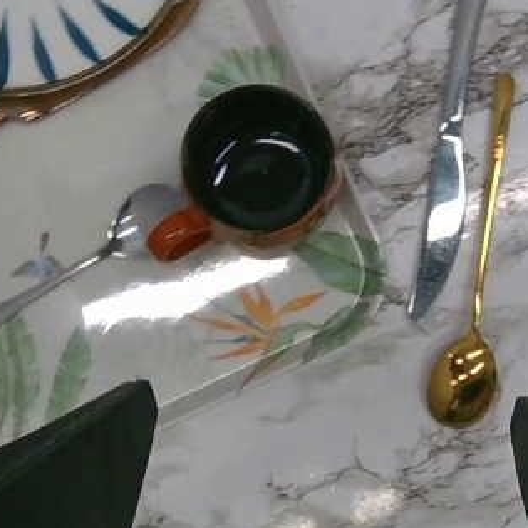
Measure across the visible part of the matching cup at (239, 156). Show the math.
Actual size ~ 7.6 cm
Opposite edges: (234, 89), (248, 248)
Size in the image = sqrt((248 - 234)**2 + (248 - 89)**2) = 160 px
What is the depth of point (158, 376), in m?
0.372
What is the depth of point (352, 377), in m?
0.383
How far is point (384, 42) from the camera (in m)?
0.380
